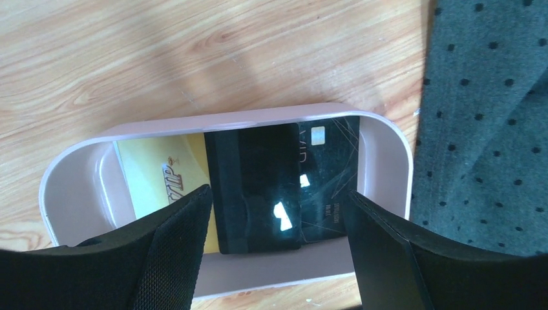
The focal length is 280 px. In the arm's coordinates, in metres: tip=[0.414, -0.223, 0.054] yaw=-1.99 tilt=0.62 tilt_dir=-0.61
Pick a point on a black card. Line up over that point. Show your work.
Black card: pixel (329, 135)
Going straight down, the gripper lands at: (273, 179)
Error right in the picture ≈ 0.034 m
Error up in the picture ≈ 0.026 m
Picture right, in the arm's axes = (cos(yaw), sin(yaw)) = (cos(-1.99), sin(-1.99)) = (-0.407, -0.913)
Picture up, in the arm's axes = (-sin(yaw), cos(yaw)) = (0.913, -0.407)
Move = error right × picture right + error up × picture up = 0.034 × (-0.407, -0.913) + 0.026 × (0.913, -0.407) = (0.010, -0.042) m
Target = tip + move = (0.414, -0.223) + (0.010, -0.042) = (0.424, -0.265) m
Distance to move = √(0.010² + (-0.042)²) = 0.043 m
Lined up before moving (within 0.02 m)? 0.043 ≥ 0.02, so no
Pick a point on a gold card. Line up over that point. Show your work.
Gold card: pixel (162, 161)
Going straight down, the gripper lands at: (273, 179)
Error right in the picture ≈ -0.064 m
Error up in the picture ≈ 0.013 m
Picture right, in the arm's axes = (cos(yaw), sin(yaw)) = (cos(-1.99), sin(-1.99)) = (-0.407, -0.913)
Picture up, in the arm's axes = (-sin(yaw), cos(yaw)) = (0.913, -0.407)
Move = error right × picture right + error up × picture up = -0.064 × (-0.407, -0.913) + 0.013 × (0.913, -0.407) = (0.038, 0.053) m
Target = tip + move = (0.414, -0.223) + (0.038, 0.053) = (0.452, -0.170) m
Distance to move = √(0.038² + 0.053²) = 0.065 m
Lined up before moving (within 0.02 m)? 0.065 ≥ 0.02, so no
